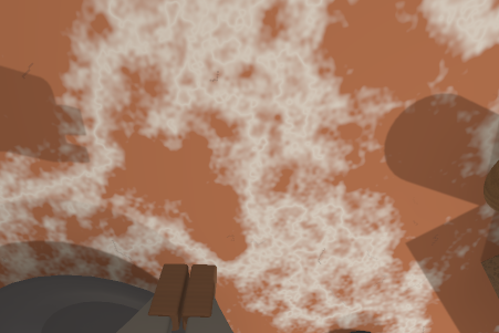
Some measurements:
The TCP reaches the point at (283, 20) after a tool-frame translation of 3.2 cm to the right, 7.1 cm up and 6.4 cm forward.
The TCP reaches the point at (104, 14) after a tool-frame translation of 3.7 cm to the left, 7.3 cm up and 6.4 cm forward.
